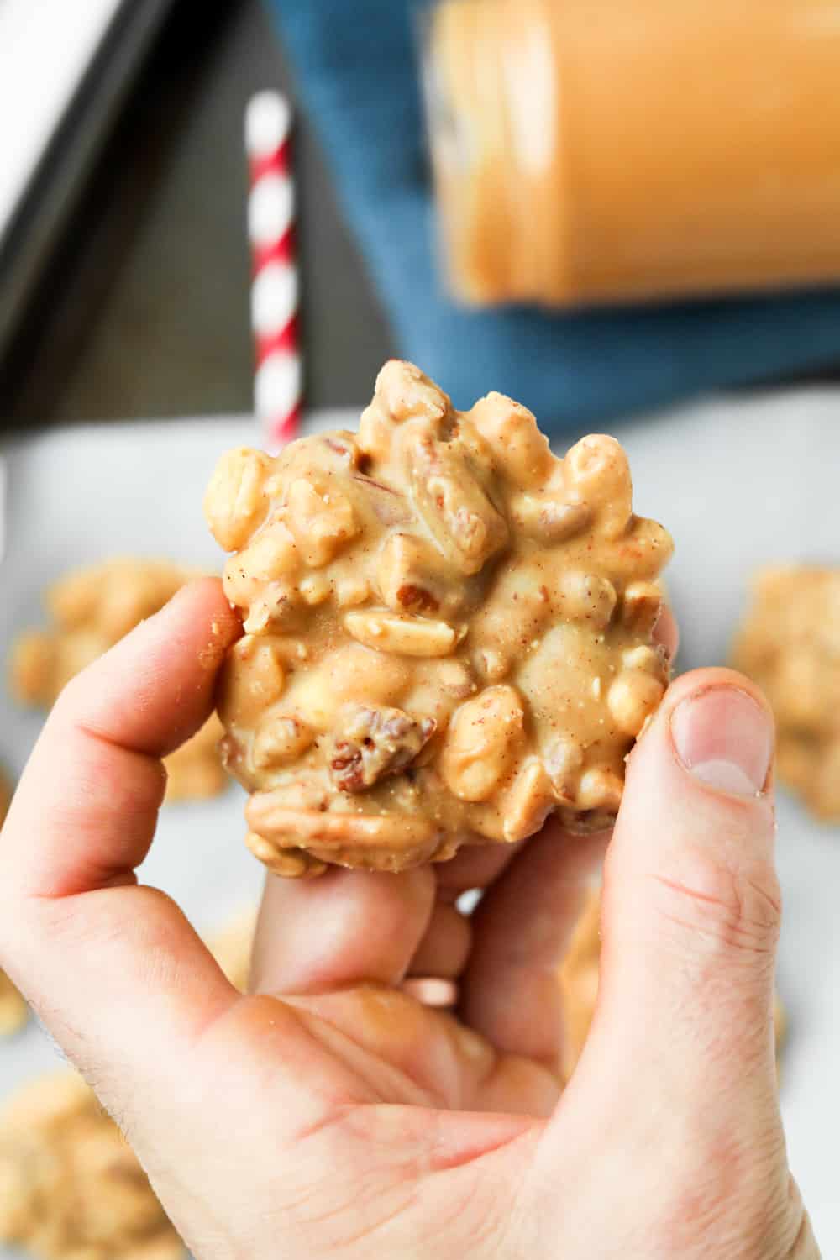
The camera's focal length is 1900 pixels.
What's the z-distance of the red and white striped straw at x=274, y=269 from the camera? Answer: Approx. 38.1 cm
